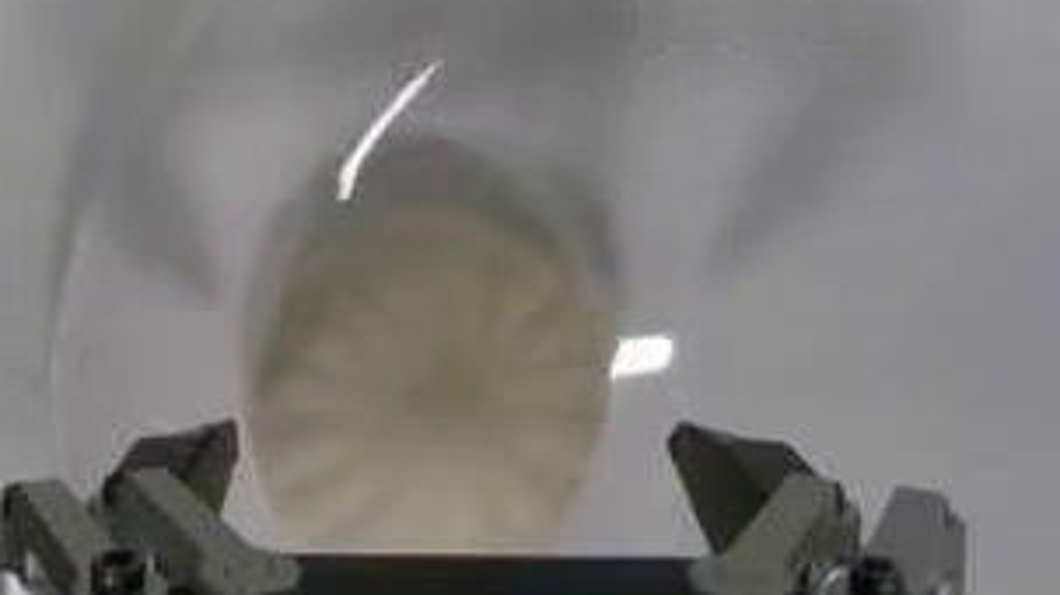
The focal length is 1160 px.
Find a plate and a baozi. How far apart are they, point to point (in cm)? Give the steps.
Plate: at (953, 155), depth ≈ 27.3 cm
Baozi: at (428, 365), depth ≈ 27.3 cm
Offset across the image ≈ 13.4 cm
Depth offset = 27.3 - 27.3 = 0.0 cm
Total distance = √(offset across the image² + depth offset²) = √(13.4² + 0.0²) = 13.4 cm
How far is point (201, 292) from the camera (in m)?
0.264
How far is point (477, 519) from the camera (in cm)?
28.2
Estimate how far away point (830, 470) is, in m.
0.279
